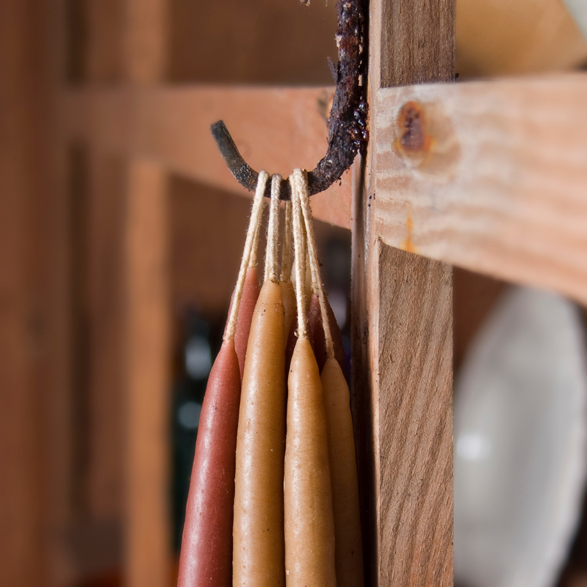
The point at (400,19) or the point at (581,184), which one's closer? The point at (581,184)
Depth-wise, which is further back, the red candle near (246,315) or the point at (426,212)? The red candle near (246,315)
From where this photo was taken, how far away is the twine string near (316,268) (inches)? 15.0 inches
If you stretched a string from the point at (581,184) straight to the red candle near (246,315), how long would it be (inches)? 6.9 inches
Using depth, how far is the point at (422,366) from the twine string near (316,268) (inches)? 2.4 inches
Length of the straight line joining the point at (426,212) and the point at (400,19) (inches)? 3.3 inches
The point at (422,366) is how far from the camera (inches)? 14.5 inches
